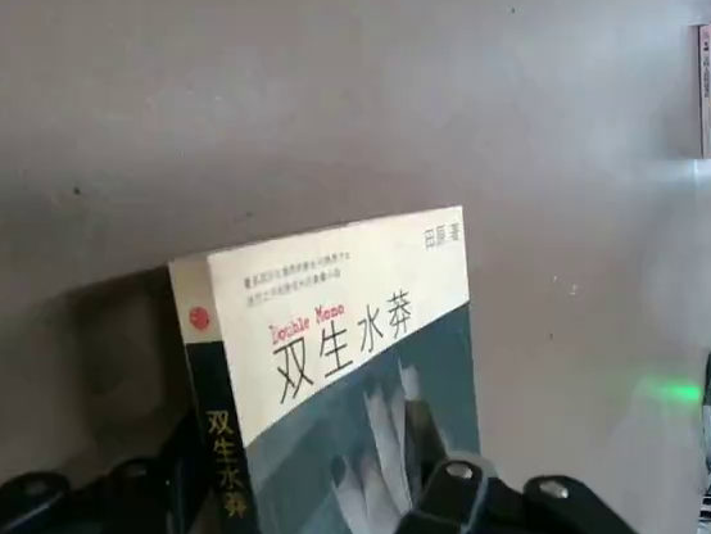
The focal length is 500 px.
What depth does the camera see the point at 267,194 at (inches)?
Close to 7.0 inches.
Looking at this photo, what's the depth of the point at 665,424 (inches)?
The depth is 27.8 inches.
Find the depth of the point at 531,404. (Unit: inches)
Close to 14.1 inches.
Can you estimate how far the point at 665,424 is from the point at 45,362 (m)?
That's roughly 0.799 metres.
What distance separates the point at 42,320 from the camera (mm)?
Roughly 125 millimetres from the viewpoint.
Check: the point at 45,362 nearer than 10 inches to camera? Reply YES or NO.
YES
